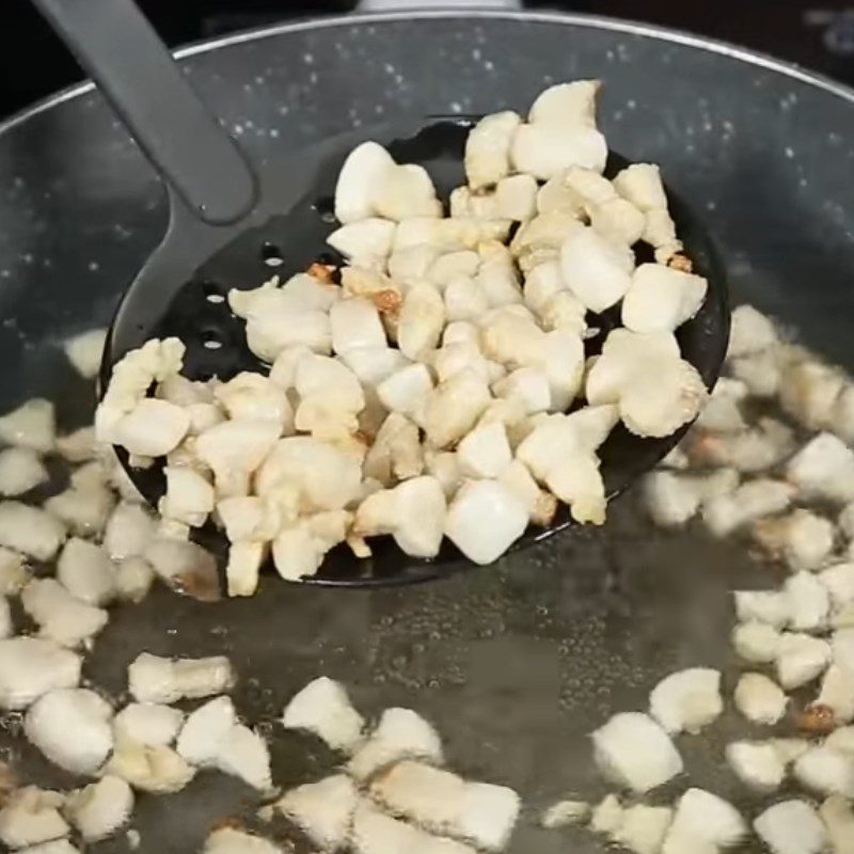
camera depth of the fried pork fat cube at <646, 382>: 17 inches
the white pork cube at <177, 678> z-depth: 18 inches
more remote of the surface at <13, 156> and the surface at <664, 274>: The surface at <13, 156>
farther from camera (the surface at <164, 121> vs the surface at <38, 400>): The surface at <38, 400>
Distance (the surface at <164, 121>, the surface at <13, 156>): 3 inches
